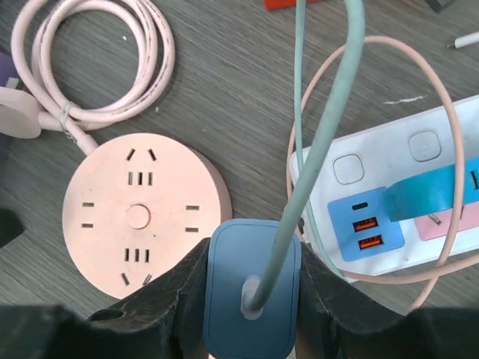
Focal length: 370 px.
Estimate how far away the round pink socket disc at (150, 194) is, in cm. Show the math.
Physical size ~ 10.0 cm
Endpoints: (73, 259), (199, 154)
Size in the image = sqrt((199 - 73)**2 + (259 - 154)**2) = 164 px
Depth = focal length * physical size / size in the image = 370 * 10.0 / 164 = 22.6 cm
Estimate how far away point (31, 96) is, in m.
0.24
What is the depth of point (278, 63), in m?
0.24
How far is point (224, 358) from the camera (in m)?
0.11
